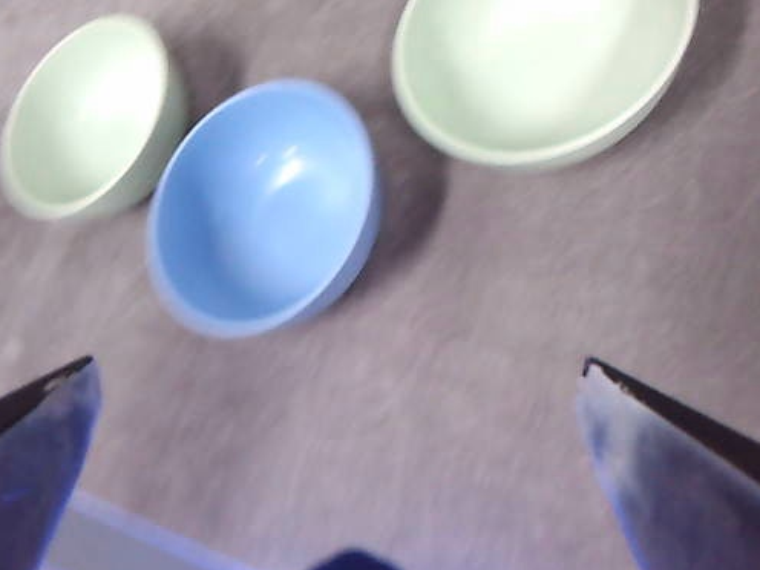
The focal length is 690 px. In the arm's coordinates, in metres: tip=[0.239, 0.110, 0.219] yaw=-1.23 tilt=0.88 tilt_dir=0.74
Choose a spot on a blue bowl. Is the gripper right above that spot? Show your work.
Blue bowl: pixel (264, 212)
Spot straight below the gripper: (539, 475)
Error right in the picture ≈ -0.146 m
Error up in the picture ≈ 0.156 m
Picture right, in the arm's axes = (cos(yaw), sin(yaw)) = (cos(-1.23), sin(-1.23)) = (0.334, -0.942)
Picture up, in the arm's axes = (-sin(yaw), cos(yaw)) = (0.942, 0.334)
Move = error right × picture right + error up × picture up = -0.146 × (0.334, -0.942) + 0.156 × (0.942, 0.334) = (0.098, 0.190) m
Target = tip + move = (0.239, 0.110) + (0.098, 0.190) = (0.337, 0.300) m
Distance to move = √(0.098² + 0.190²) = 0.214 m
Lined up (within 0.02 m)? 0.214 ≥ 0.02, so no
